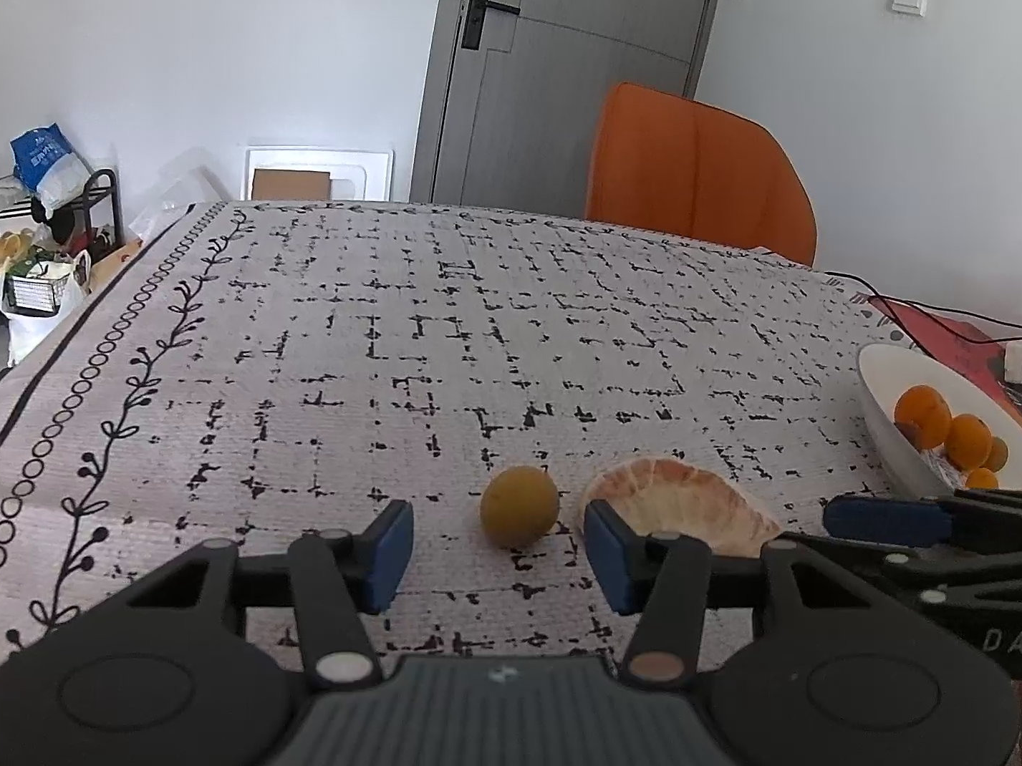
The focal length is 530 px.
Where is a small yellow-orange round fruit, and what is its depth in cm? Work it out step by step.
Position in the image: (521, 500)
Edge pixels: (480, 512), (559, 501)
Span in the image = sqrt((559 - 480)^2 + (512 - 501)^2) = 80 px
Real span ≈ 2.6 cm
Distance from the camera = focal length * real span / span in the image = 530 * 2.6 / 80 = 17.2 cm
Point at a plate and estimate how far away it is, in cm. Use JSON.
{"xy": [886, 367], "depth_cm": 29.2}
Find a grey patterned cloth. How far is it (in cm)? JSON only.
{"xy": [282, 370], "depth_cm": 22.2}
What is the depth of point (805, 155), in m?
1.110
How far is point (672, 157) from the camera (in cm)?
73.6
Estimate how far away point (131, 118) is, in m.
1.203
